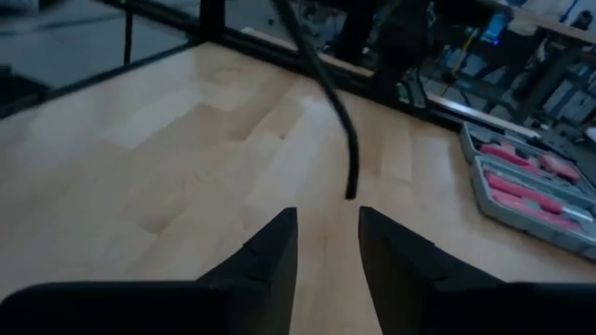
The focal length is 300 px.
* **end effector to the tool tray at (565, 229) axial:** 8.4 inches
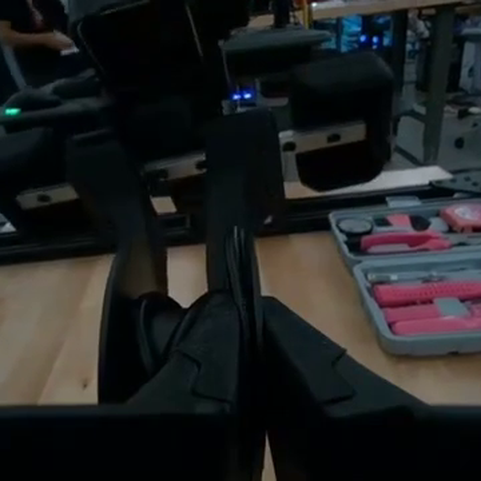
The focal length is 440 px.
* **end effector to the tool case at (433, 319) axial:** 9.1 inches
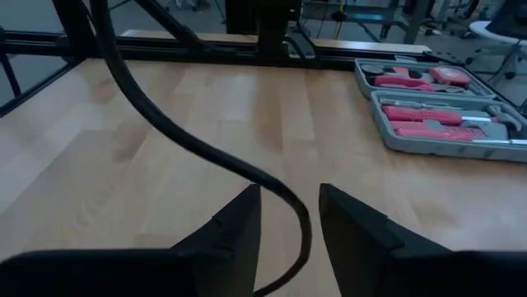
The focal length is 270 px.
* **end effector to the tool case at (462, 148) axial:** 7.9 inches
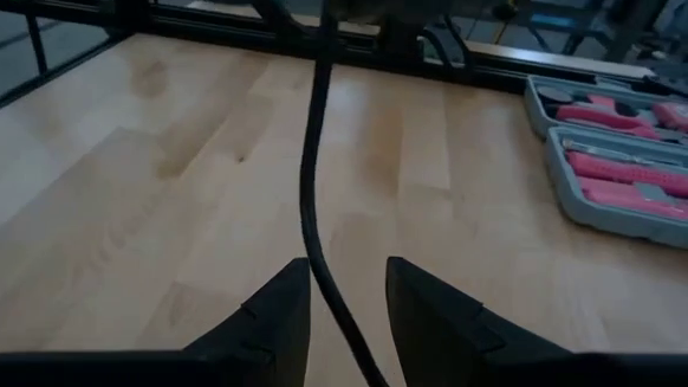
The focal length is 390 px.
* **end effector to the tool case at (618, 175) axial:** 8.4 inches
